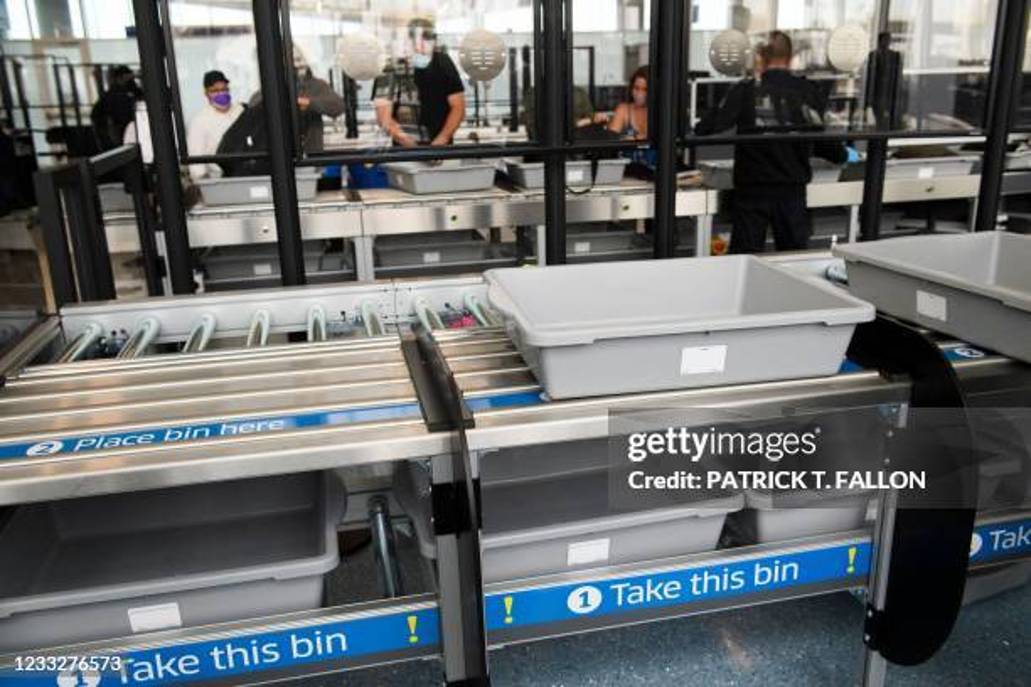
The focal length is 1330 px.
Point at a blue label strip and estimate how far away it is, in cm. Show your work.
Position in the image: (679, 586)
Edges: (487, 613), (868, 559)
Span in the image = sqrt((868 - 487)**2 + (613 - 559)**2) = 385 px
True span ~ 73.6 cm
Depth = focal length * true span / span in the image = 1330 * 73.6 / 385 = 254.3 cm
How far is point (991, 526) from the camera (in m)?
2.691
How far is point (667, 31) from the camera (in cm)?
323.6
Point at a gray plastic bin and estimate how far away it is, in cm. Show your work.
Position in the image: (674, 324)
Edges: (492, 307), (873, 317)
Span in the image = sqrt((873 - 492)**2 + (317 - 307)**2) = 381 px
True span ~ 69.2 cm
Depth = focal length * true span / span in the image = 1330 * 69.2 / 381 = 241.6 cm
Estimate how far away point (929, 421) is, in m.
2.467
